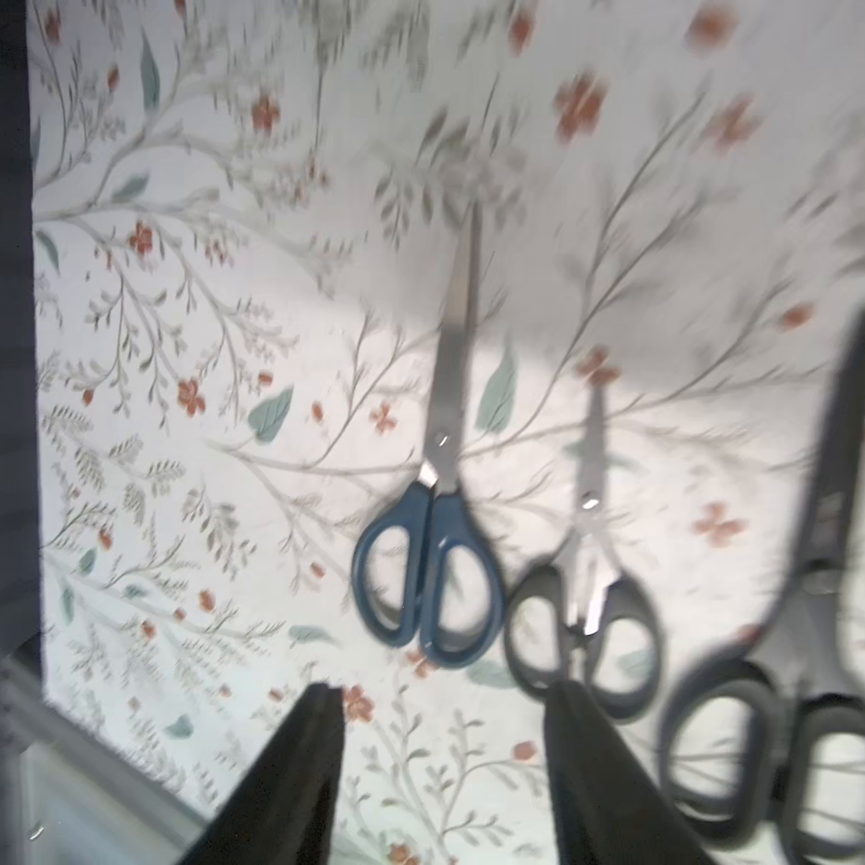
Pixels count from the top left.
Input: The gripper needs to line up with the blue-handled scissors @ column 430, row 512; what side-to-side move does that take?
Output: 0.1 in left.
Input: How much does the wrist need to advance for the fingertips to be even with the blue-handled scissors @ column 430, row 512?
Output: Approximately 4.0 in.
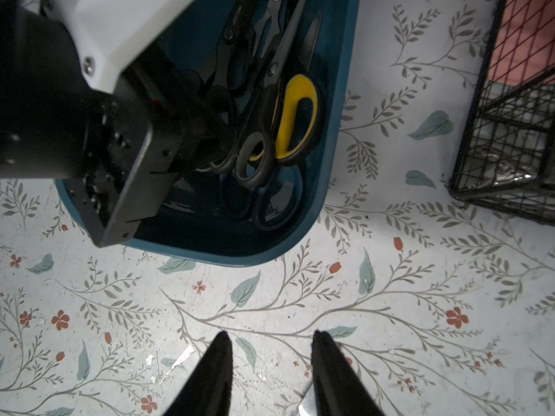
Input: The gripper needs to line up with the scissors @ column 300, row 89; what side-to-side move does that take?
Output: 0.6 in right.
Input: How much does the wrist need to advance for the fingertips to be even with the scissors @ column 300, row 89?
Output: Approximately 4.2 in.
